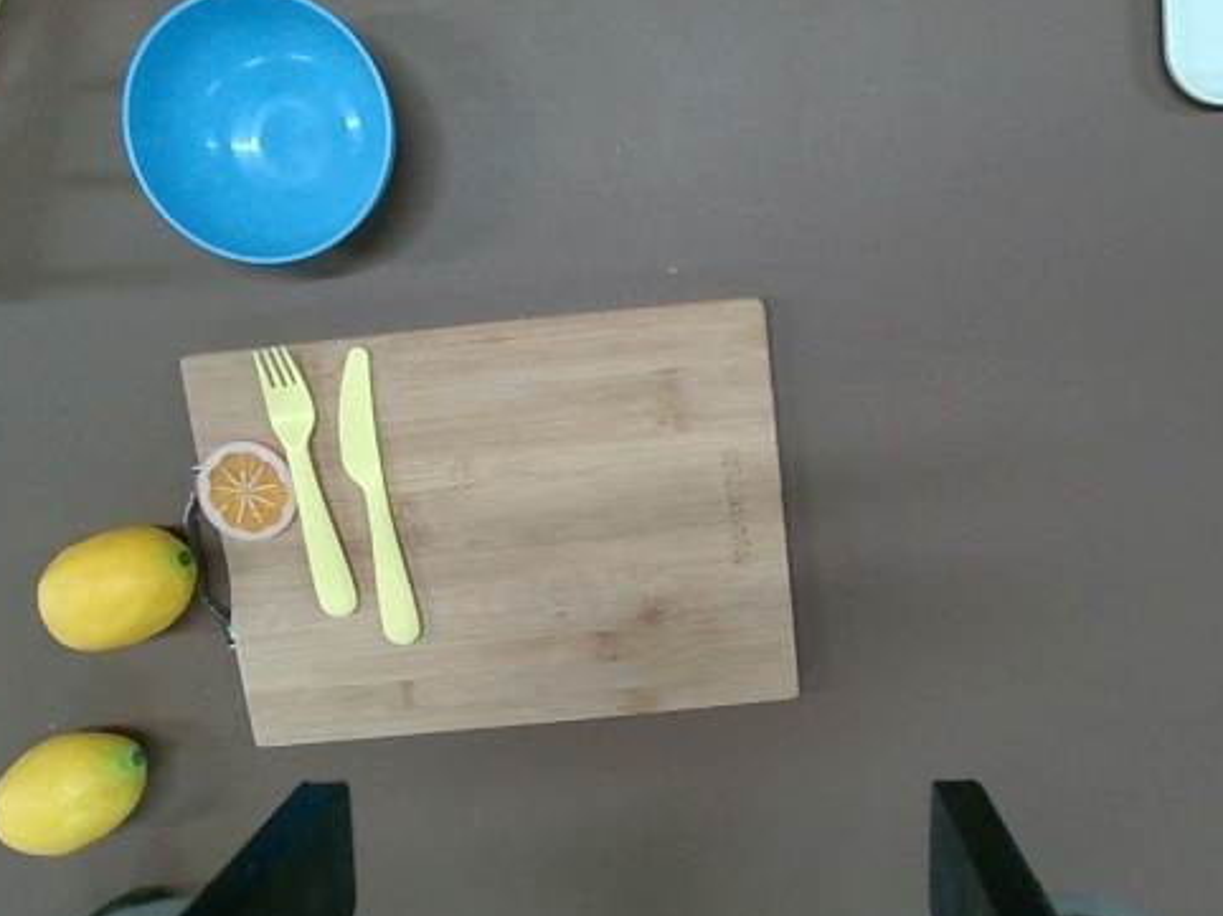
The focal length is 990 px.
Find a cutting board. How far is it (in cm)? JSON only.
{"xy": [582, 460], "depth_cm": 55.9}
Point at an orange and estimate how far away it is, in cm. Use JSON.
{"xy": [244, 483], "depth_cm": 55.5}
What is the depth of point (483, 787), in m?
0.605
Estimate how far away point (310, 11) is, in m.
0.483
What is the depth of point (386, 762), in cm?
60.2
